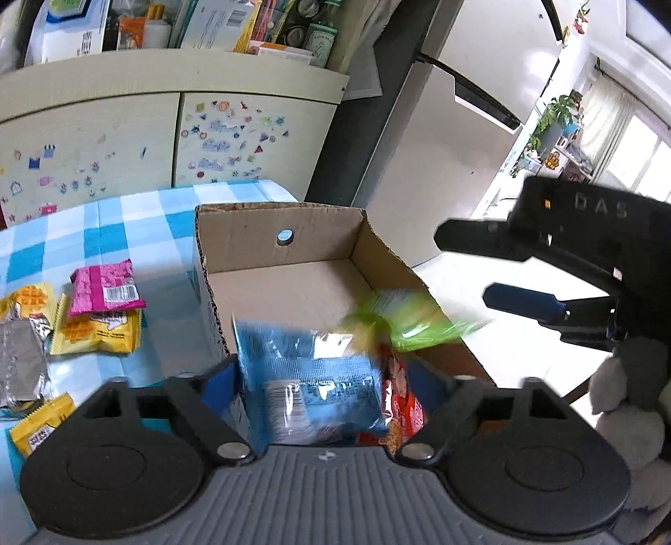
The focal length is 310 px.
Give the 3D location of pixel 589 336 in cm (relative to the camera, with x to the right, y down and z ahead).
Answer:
(17.0, 3.2, 14.6)

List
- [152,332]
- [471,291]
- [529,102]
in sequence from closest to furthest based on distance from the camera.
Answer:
1. [152,332]
2. [529,102]
3. [471,291]

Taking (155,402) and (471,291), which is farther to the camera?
(471,291)

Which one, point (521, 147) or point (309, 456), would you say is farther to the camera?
point (521, 147)

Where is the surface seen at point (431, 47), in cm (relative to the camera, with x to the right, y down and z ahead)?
(16.7, -38.4, 36.7)

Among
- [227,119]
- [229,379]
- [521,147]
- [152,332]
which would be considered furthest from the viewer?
[521,147]

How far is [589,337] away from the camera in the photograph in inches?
5.78

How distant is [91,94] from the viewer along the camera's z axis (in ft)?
0.74

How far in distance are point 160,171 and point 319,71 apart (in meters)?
0.28

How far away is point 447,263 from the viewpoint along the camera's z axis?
41.25 inches

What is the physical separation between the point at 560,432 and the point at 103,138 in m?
0.45

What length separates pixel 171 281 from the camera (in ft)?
0.94

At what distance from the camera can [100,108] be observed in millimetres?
246

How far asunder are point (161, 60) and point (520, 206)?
1.266 feet

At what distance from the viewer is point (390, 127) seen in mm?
483

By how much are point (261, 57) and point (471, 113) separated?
0.43 metres

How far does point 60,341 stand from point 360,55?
1.981ft

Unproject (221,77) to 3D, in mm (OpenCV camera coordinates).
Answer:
(-136, -270, 319)

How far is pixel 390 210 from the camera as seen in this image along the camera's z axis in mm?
609

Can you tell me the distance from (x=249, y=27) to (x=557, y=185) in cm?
41.9

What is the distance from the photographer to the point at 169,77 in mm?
276

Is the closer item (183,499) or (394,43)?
(183,499)

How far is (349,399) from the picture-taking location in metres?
0.12
